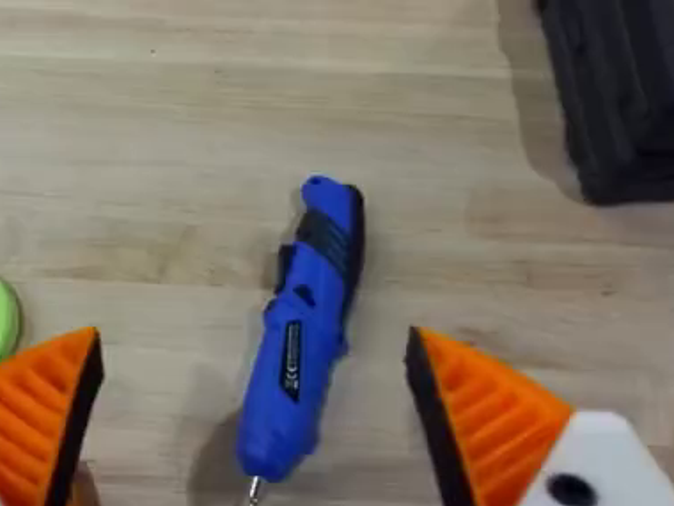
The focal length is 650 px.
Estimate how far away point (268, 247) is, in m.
0.464
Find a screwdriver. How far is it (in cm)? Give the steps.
Location: (304, 347)
Edge pixels: (270, 482), (339, 183)
Span in pixels = √((339 - 270)² + (482 - 183)²) = 307 px
Actual span ≈ 20.0 cm
Depth = focal length × actual span / span in pixels = 650 × 20.0 / 307 = 42.3 cm
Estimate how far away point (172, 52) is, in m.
0.512
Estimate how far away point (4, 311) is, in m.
0.431
